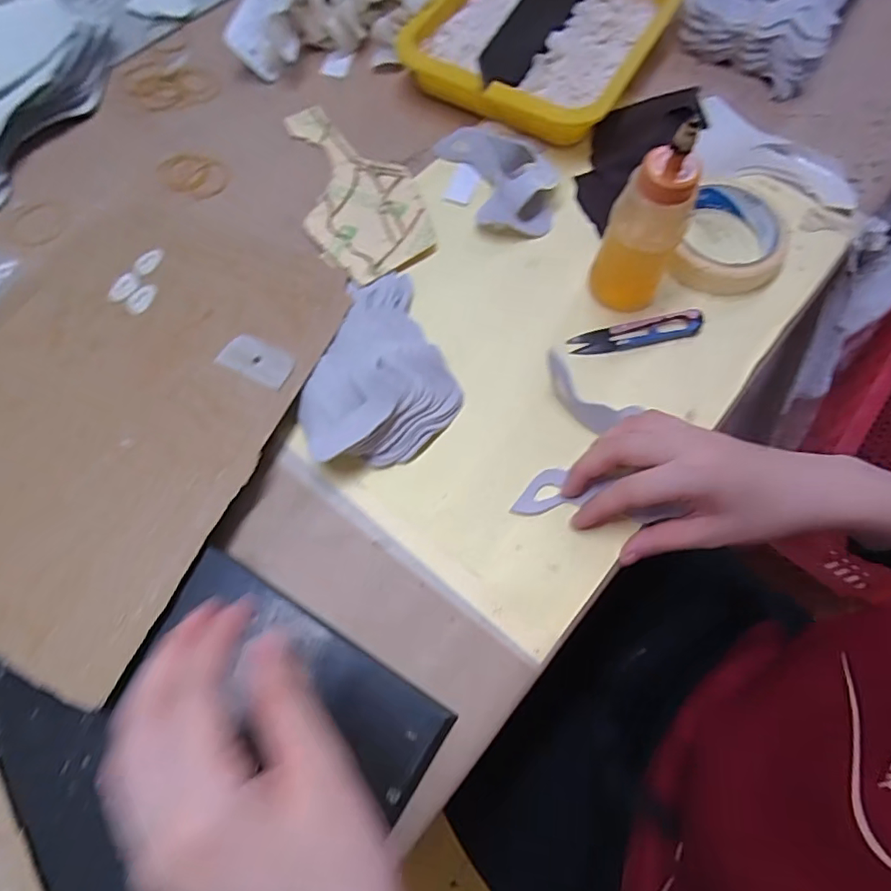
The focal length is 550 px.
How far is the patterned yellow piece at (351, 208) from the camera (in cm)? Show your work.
Opposite edges: (311, 106), (383, 275)
Real size ≈ 15.7 cm
Apparent size = √((383 - 311)² + (275 - 106)²) = 184 px
Depth = focal length × real size / apparent size = 550 × 15.7 / 184 = 46.9 cm
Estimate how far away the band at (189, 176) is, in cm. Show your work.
Opposite edges: (160, 164), (227, 185)
Real size ≈ 6.0 cm
Apparent size = √((227 - 160)² + (185 - 164)²) = 70 px
Depth = focal length × real size / apparent size = 550 × 6.0 / 70 = 47.1 cm
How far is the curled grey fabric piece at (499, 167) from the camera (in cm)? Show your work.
Opposite edges: (436, 157), (544, 157)
Real size ≈ 9.0 cm
Apparent size = 544 - 436 = 108 px
Depth = focal length × real size / apparent size = 550 × 9.0 / 108 = 45.8 cm
